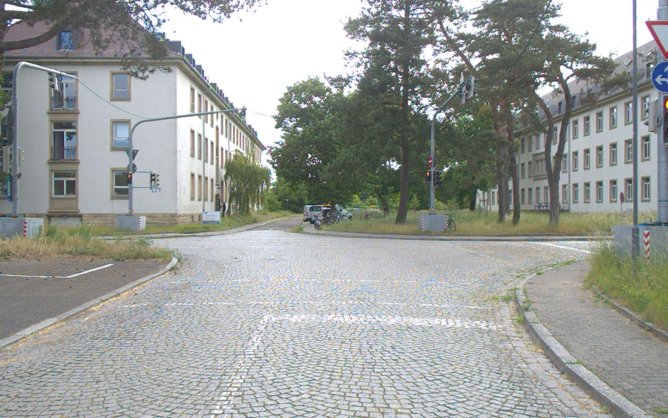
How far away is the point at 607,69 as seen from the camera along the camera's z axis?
101 feet

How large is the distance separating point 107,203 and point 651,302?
1659 inches

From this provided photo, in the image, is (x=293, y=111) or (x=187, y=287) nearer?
(x=187, y=287)

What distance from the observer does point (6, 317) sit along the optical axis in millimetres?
8294

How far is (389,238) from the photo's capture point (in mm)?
29127

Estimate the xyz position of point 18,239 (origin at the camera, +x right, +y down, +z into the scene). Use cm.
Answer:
(-1022, 93, 1919)

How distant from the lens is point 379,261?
1678cm

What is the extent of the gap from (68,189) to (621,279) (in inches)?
1825

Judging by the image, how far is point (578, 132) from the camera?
6729 centimetres

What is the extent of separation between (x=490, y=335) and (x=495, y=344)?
18.2 inches

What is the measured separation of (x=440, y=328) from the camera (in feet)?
25.4

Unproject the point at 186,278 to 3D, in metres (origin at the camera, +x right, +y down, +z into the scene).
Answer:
(-3.28, 1.47, 13.20)

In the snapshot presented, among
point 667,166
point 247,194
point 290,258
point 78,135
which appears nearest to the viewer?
point 290,258

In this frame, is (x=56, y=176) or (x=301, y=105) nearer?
(x=56, y=176)

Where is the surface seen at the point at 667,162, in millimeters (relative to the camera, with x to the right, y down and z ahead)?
(28173, -3744, 50057)

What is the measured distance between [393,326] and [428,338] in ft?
2.63

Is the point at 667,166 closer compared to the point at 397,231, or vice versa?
the point at 397,231

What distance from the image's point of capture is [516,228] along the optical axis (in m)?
32.6

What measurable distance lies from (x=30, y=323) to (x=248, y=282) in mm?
4756

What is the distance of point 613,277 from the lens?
10.1 meters

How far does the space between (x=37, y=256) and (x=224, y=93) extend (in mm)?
55909

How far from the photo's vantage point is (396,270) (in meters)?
14.7

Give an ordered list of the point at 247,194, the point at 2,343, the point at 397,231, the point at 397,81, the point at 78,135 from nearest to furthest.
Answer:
the point at 2,343
the point at 397,231
the point at 397,81
the point at 78,135
the point at 247,194
